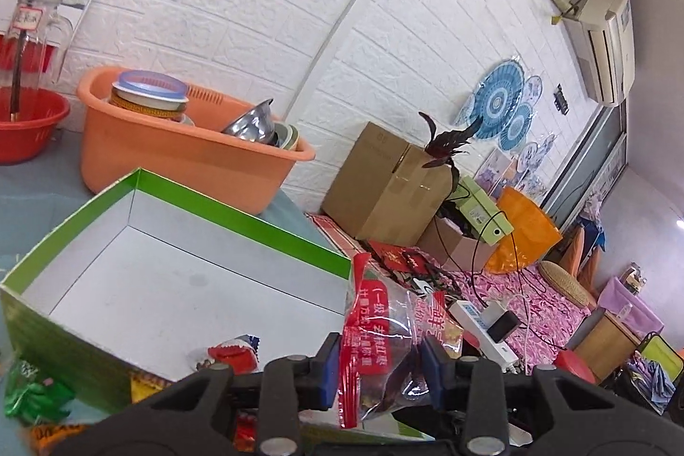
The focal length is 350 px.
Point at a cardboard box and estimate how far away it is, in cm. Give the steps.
Position in the image: (388, 188)
Edges: (360, 239), (415, 144)
Apparent size = √((415 − 360)² + (239 − 144)²) = 110 px
Real size ≈ 24.9 cm
Depth = focal length × real size / apparent size = 350 × 24.9 / 110 = 79.2 cm
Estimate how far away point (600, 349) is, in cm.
207.7
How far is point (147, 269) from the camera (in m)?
0.276
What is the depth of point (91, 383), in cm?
14.3
